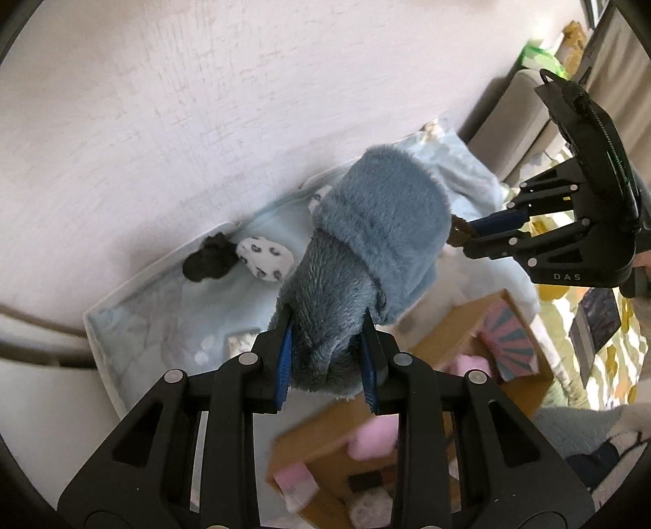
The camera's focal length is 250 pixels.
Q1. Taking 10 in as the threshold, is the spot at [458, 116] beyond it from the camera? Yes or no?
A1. yes

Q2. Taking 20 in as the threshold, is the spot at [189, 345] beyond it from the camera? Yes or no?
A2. no

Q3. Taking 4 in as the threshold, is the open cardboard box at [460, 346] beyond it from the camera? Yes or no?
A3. yes

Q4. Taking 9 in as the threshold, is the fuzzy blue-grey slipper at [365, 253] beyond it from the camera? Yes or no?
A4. no

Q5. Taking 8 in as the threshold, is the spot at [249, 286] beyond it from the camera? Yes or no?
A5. yes

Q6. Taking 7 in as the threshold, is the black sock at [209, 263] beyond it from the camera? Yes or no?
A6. yes

